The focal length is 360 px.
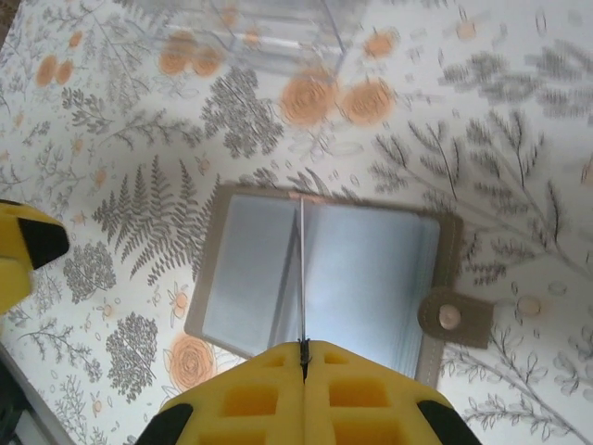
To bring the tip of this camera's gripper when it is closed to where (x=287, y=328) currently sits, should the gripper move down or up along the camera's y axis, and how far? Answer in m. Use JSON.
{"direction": "down", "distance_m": 0.024}

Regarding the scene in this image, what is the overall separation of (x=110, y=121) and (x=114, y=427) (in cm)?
25.9

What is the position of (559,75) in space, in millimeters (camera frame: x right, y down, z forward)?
(125, -71, 173)

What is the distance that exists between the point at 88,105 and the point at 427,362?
380mm

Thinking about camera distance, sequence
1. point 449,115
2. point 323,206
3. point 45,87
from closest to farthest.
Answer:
point 449,115 → point 323,206 → point 45,87

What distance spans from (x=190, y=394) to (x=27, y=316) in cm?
37.1

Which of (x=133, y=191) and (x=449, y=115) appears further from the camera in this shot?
(x=133, y=191)

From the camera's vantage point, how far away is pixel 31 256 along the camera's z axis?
7.24 inches

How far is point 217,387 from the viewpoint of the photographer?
67 millimetres

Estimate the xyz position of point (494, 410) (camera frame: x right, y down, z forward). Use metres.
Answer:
(0.088, 0.084, 0.161)

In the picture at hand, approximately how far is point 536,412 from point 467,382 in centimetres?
2.8

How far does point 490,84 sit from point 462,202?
0.064 meters

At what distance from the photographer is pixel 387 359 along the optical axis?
0.603 ft

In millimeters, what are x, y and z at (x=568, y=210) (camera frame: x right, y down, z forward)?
(121, -5, 161)

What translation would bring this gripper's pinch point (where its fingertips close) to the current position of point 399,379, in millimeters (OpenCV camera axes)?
(18, -5, -24)

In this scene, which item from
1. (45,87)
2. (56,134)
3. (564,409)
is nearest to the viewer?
(564,409)

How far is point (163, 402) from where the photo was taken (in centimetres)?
24.7

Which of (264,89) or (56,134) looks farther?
(56,134)

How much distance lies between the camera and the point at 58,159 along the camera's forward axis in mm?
367

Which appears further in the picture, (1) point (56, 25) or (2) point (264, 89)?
(1) point (56, 25)

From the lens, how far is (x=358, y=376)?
7.1 centimetres

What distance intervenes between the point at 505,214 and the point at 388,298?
70mm

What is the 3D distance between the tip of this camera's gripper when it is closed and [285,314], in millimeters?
115

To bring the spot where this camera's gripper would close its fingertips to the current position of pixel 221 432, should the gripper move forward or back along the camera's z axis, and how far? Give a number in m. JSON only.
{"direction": "back", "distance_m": 0.036}

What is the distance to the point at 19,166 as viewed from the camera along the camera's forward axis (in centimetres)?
40.3

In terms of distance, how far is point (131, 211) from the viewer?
30.0 cm

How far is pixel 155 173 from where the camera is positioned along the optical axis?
11.58 inches
